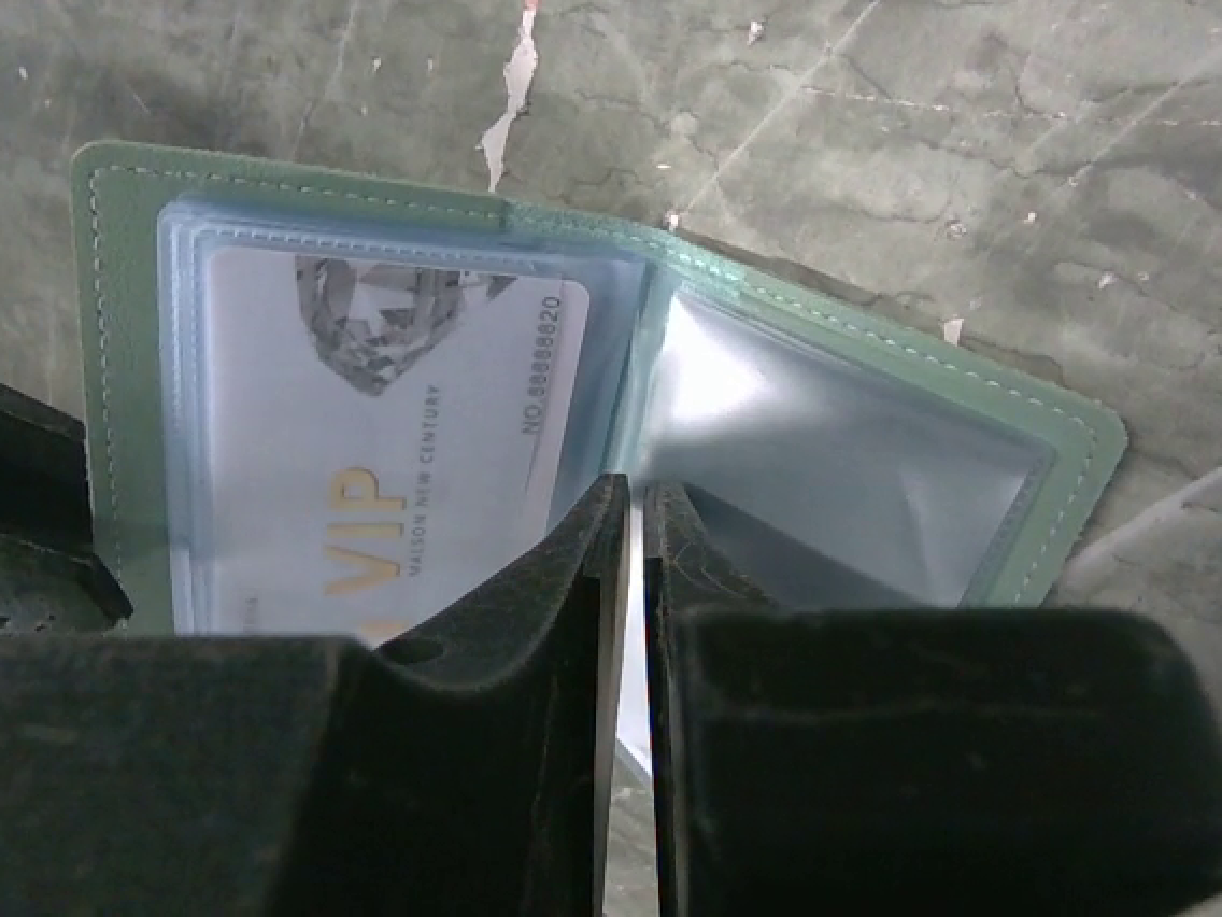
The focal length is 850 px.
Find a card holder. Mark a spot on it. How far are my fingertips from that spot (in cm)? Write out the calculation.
Where the fingertips would meet: at (652, 490), depth ≈ 14.9 cm
Card holder: at (278, 313), depth ≈ 12.0 cm
Ahead = object depth − fingertip depth = 12.0 − 14.9 = -2.9 cm
Right of the fingertips ≈ -5.3 cm
Down from the fingertips ≈ -2.8 cm
Straight-line distance = √(ahead² + right² + down²) = √((-2.9)² + (-5.3)² + (-2.8)²) = 6.7 cm
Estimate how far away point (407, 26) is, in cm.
15.2
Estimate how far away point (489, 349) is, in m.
0.131
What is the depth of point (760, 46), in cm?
12.3
